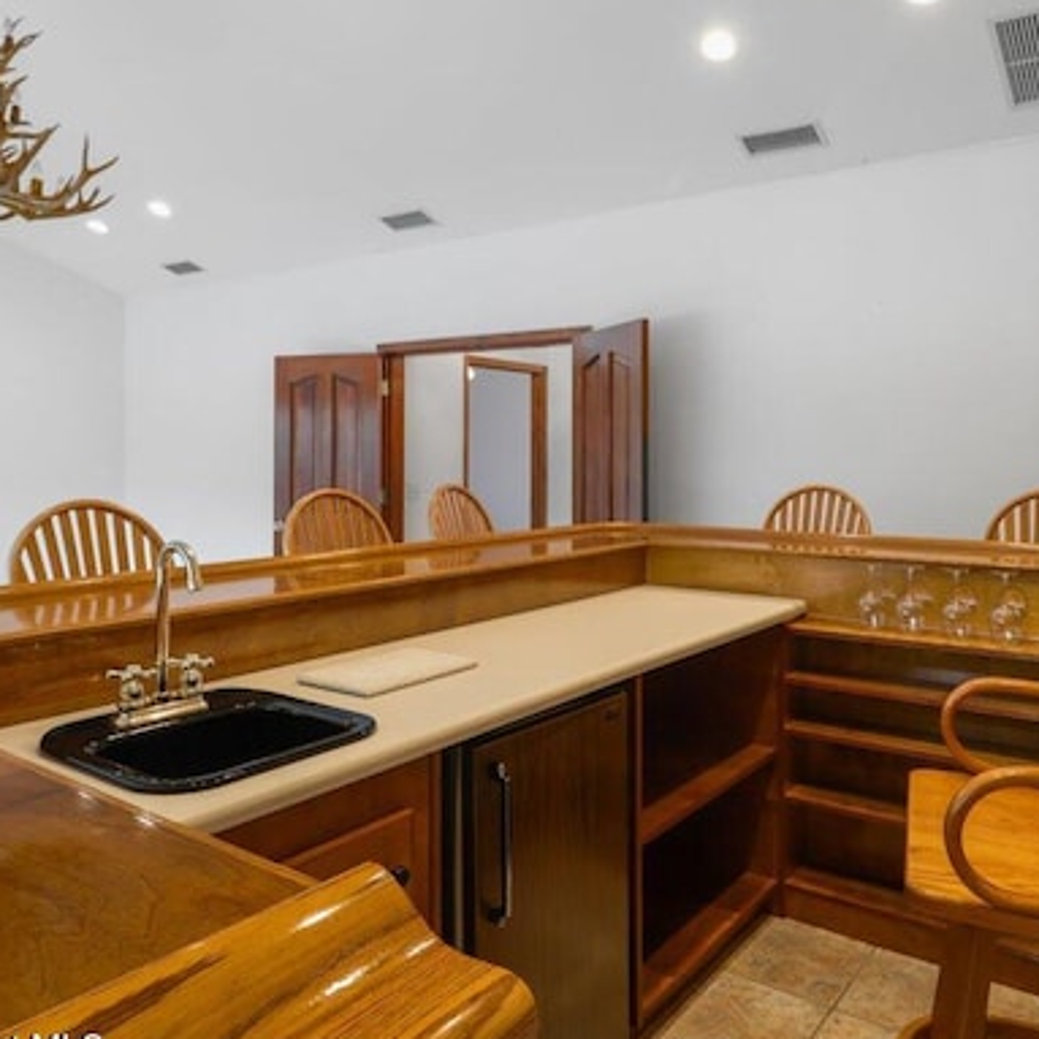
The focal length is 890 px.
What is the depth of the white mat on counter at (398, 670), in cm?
175.3
